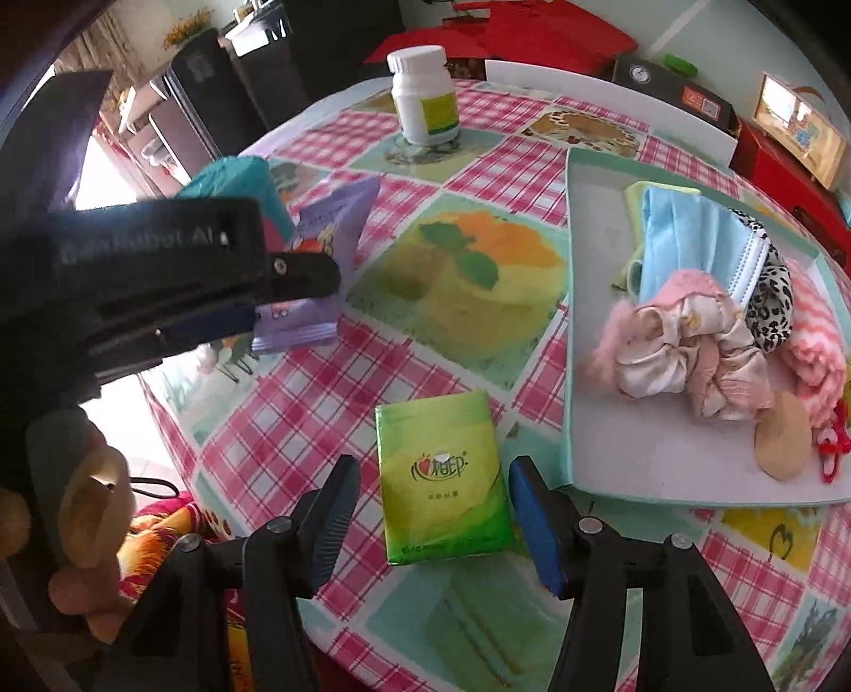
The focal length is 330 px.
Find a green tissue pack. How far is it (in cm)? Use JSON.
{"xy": [444, 498], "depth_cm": 11.1}
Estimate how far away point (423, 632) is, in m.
0.11
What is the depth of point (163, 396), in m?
0.18
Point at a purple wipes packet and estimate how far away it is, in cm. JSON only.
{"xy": [332, 224], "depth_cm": 14.3}
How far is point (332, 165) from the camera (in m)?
0.27
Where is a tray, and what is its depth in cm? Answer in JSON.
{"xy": [645, 450], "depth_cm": 12.3}
